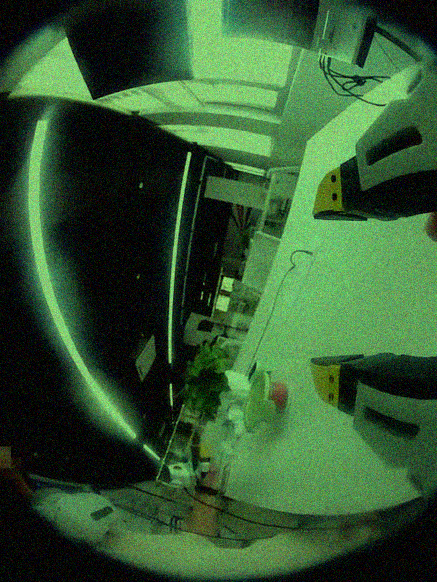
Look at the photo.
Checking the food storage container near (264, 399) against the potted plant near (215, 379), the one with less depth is the food storage container.
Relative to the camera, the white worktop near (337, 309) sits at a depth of 314 mm.
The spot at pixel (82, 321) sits 2011 mm from the camera.
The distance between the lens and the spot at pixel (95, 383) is 2247 mm.
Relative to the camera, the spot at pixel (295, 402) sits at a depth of 341 mm.
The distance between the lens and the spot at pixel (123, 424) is 3120 mm.
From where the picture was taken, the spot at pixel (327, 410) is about 222 mm away.
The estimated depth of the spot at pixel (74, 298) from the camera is 1829 mm.
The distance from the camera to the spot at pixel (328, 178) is 76 mm.
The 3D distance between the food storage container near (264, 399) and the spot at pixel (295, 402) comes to 76 mm.
